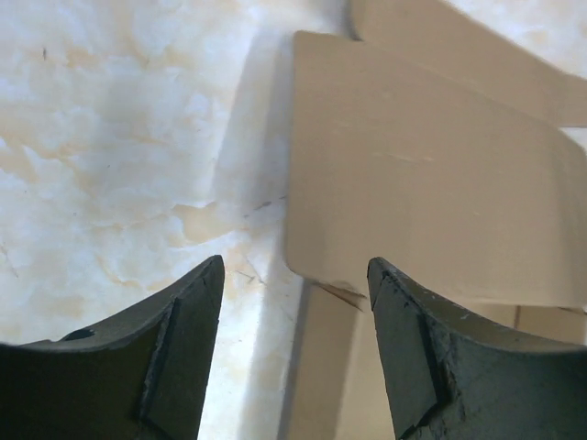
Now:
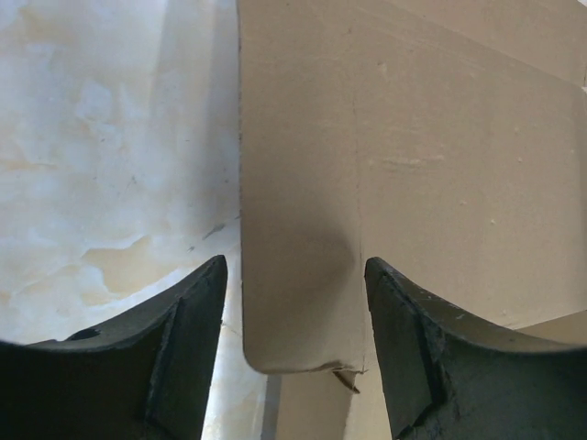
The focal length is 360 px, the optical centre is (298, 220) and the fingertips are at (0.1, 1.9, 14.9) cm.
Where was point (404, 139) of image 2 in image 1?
[403, 143]
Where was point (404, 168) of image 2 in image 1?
[403, 162]
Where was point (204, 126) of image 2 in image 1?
[263, 128]
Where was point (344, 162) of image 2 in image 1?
[358, 153]
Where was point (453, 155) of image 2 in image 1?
[442, 160]
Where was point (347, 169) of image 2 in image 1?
[361, 158]
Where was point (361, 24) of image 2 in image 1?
[373, 66]
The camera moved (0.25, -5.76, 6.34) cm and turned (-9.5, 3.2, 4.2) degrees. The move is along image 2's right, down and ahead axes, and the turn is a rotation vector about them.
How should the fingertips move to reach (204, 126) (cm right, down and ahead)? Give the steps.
In image 1: (263, 128)
Lens distortion: small
Without the rotation = (263, 128) rotated by (9.5, -3.2, -4.2) degrees = (230, 64)
Shift in y = 64 − 126 = -62 px
Pixels from centre = 64 − 220 = -156 px
Depth = (focal length × move down − pixels from centre × move ahead) / shift = (360 × (-5.76) − (-156) × 6.34) / (-62) = (-2073.6 − (-989.04)) / (-62) = -1084.56 / (-62) = 17.5 cm
Right of the camera = (x − centre x) × depth / focal length = (204 − 298) × 17.5 / 360 = -4.6 cm
Down from the camera = (y − centre y) × depth / focal length = (126 − 220) × 17.5 / 360 = -4.6 cm
Offset = (right, down, depth) − fingertips = (-4.6, -4.6, 17.5) − (0.1, 1.9, 14.9) = (-4.7, -6.5, 2.6) cm
Would the fingertips close on that exact spot? no
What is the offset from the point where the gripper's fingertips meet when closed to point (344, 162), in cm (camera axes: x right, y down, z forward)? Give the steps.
In image 1: (358, 153)
Lens distortion: small
Without the rotation = (358, 153) rotated by (9.5, -3.2, -4.2) degrees = (332, 86)
Shift in y = 86 − 162 = -76 px
Pixels from centre = 86 − 220 = -134 px
Depth = (focal length × move down − pixels from centre × move ahead) / shift = (360 × (-5.76) − (-134) × 6.34) / (-76) = (-2073.6 − (-849.56)) / (-76) = -1224.04 / (-76) = 16.1 cm
Right of the camera = (x − centre x) × depth / focal length = (344 − 298) × 16.1 / 360 = 2.1 cm
Down from the camera = (y − centre y) × depth / focal length = (162 − 220) × 16.1 / 360 = -2.6 cm
Offset = (right, down, depth) − fingertips = (2.1, -2.6, 16.1) − (0.1, 1.9, 14.9) = (2.0, -4.5, 1.2) cm
Would the fingertips close on that exact spot? no
